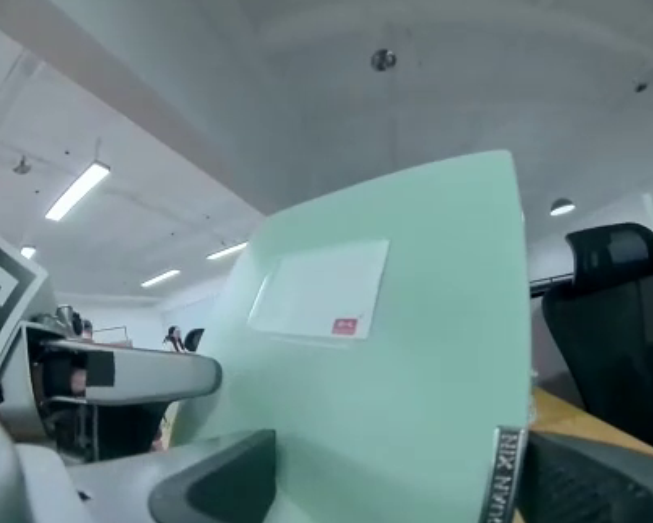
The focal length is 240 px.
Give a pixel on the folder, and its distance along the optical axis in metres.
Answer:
(389, 357), 0.082 metres

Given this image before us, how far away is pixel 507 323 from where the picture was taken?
6.2cm

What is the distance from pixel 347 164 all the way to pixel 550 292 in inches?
146.00

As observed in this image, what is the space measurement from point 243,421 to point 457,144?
434.2cm

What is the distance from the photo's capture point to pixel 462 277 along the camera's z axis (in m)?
0.082

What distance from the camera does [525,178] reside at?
3834mm

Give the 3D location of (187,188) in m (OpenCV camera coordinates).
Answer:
(-2.123, -1.142, 3.691)

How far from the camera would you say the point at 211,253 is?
5.465 meters

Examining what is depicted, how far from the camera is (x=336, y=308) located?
0.108m

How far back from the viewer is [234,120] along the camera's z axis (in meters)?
1.682

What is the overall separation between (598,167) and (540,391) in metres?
5.478

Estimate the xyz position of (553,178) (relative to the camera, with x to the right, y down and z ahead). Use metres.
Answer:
(4.490, -2.019, 3.710)

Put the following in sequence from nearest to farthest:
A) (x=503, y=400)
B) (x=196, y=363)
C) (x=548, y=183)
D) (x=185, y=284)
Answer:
1. (x=503, y=400)
2. (x=196, y=363)
3. (x=548, y=183)
4. (x=185, y=284)

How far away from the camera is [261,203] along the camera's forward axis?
2245 mm

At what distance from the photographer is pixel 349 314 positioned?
102mm

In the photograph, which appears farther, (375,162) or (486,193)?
(375,162)

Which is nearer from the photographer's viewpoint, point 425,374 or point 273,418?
point 425,374

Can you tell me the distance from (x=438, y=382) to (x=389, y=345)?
24mm
